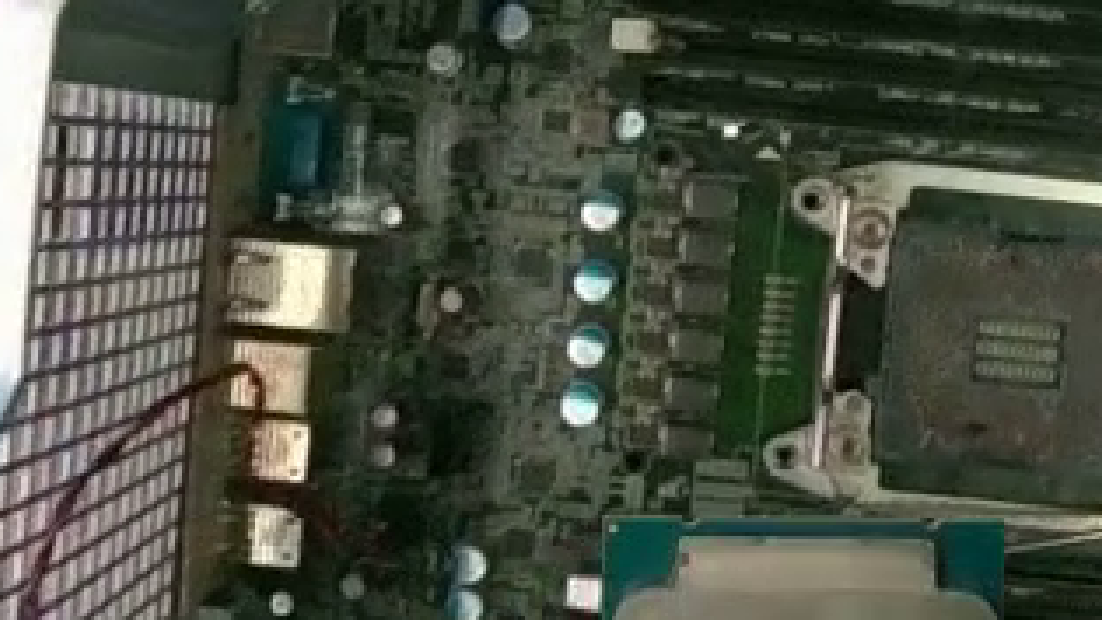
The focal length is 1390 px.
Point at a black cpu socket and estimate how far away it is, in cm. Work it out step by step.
Position in the image: (1016, 352)
Edges: (1000, 498), (1035, 202)
Span in the image = √((1035 − 1000)² + (498 − 202)²) = 298 px
Physical span ≈ 6.4 cm
Depth = focal length × physical span ÷ span in the image = 1390 × 6.4 ÷ 298 = 29.9 cm
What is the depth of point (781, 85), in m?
0.298
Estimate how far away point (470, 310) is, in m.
0.300
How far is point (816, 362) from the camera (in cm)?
29.8
